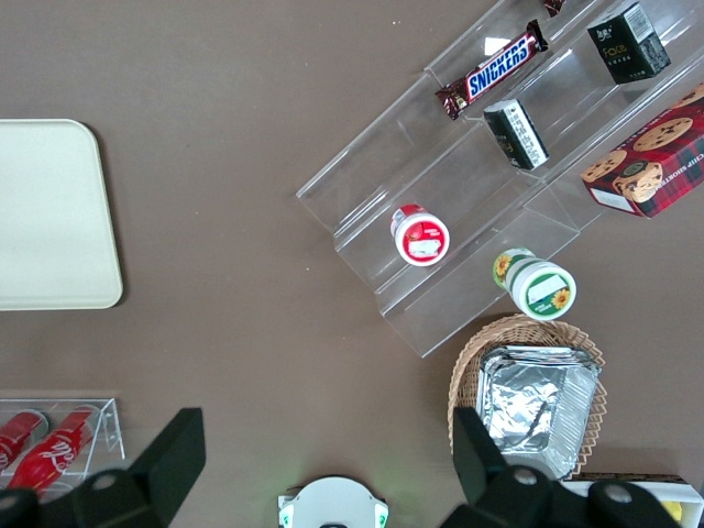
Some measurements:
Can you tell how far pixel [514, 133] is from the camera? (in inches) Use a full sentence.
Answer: In this image, the depth of pixel [514, 133] is roughly 16.8 in.
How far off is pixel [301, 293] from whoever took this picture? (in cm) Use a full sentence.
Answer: The z-distance from the camera to pixel [301, 293] is 62.4 cm.
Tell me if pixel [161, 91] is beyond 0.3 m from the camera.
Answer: Yes
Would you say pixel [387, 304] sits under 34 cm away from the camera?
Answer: No
